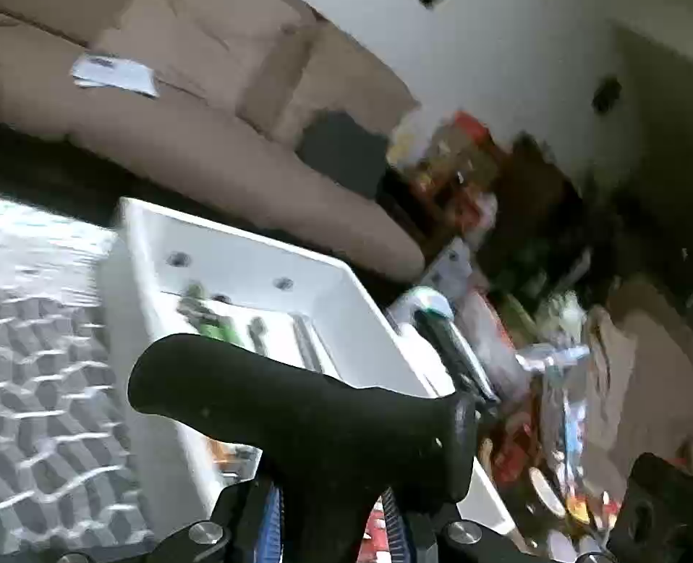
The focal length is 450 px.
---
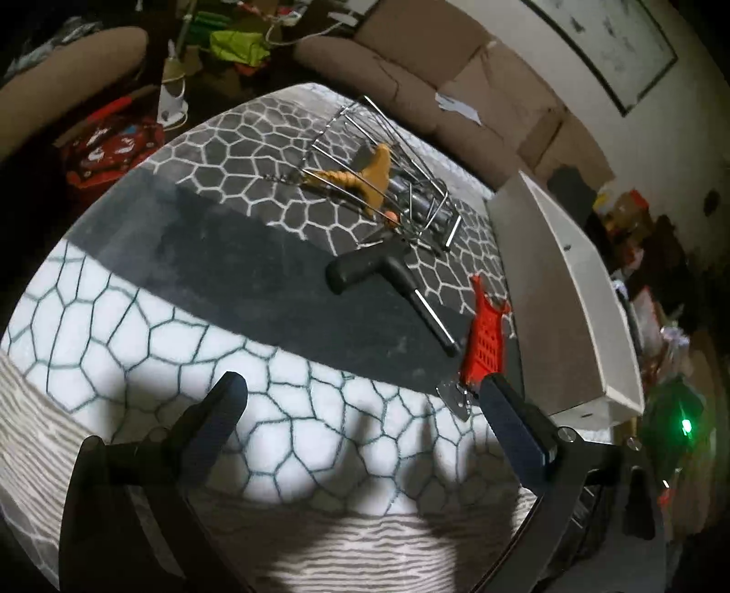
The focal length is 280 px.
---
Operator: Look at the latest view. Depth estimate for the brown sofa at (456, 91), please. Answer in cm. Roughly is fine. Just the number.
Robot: 107
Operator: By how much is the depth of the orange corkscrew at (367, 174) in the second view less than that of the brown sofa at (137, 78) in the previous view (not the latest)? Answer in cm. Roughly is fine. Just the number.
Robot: 74
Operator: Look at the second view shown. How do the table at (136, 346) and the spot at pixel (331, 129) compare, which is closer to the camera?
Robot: table at (136, 346)
